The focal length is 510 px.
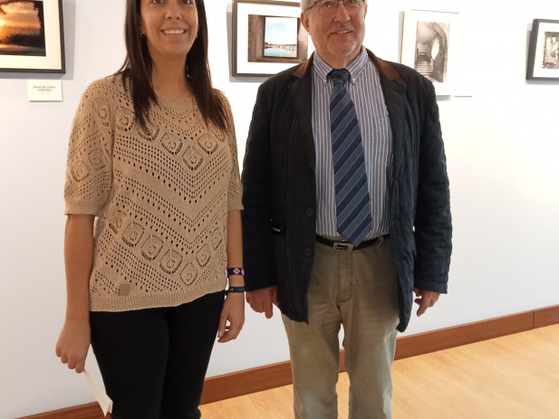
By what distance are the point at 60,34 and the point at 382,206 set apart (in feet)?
4.29

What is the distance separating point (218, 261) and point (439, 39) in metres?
1.84

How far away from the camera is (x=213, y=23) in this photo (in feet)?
6.81

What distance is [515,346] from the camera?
295 cm

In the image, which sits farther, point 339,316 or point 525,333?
point 525,333

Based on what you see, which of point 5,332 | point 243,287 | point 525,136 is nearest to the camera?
point 243,287

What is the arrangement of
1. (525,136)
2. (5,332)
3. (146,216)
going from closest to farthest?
1. (146,216)
2. (5,332)
3. (525,136)

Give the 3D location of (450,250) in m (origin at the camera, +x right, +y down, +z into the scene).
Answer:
(0.52, 0.12, 1.56)

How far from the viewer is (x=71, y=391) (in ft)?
6.83

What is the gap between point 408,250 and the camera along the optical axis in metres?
1.44

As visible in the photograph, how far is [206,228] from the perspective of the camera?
1208 mm

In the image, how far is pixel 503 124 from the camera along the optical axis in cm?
278

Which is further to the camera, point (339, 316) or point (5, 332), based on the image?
point (5, 332)

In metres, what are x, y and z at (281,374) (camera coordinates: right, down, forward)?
(0.01, 0.80, 2.49)

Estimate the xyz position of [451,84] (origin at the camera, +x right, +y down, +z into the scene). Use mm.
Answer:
(864, -629, 2595)

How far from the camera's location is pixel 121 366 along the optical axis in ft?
3.70

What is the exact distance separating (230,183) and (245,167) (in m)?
0.19

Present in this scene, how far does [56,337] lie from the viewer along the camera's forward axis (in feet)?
6.58

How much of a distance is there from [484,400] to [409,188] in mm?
1458

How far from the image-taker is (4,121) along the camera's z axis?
71.8 inches

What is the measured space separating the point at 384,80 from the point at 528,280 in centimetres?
216

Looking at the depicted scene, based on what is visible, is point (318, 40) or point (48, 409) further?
point (48, 409)

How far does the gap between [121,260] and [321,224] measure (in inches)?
22.8
